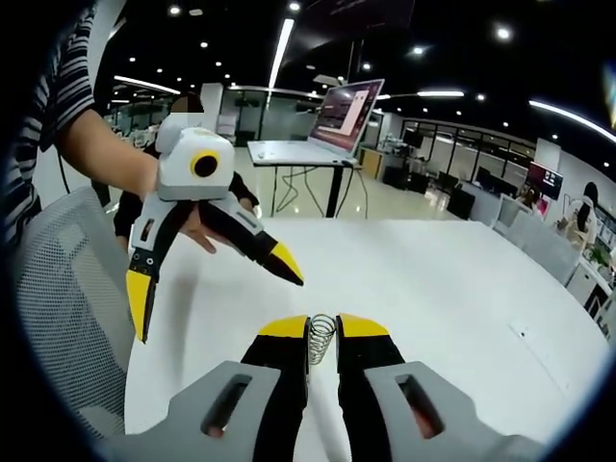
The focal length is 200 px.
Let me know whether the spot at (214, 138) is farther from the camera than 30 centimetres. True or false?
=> False
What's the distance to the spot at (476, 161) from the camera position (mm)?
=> In camera coordinates, the spot at (476, 161) has a depth of 3416 millimetres.
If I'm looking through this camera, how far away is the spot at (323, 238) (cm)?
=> The spot at (323, 238) appears at a camera distance of 44.0 centimetres.
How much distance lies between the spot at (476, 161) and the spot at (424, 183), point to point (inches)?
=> The direct distance between the spot at (476, 161) and the spot at (424, 183) works out to 58.7 inches.
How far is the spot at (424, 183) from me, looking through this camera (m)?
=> The spot at (424, 183) sits 4.336 metres from the camera.
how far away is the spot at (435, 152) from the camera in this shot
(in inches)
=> In this image, the depth of the spot at (435, 152) is roughly 173.4 inches.
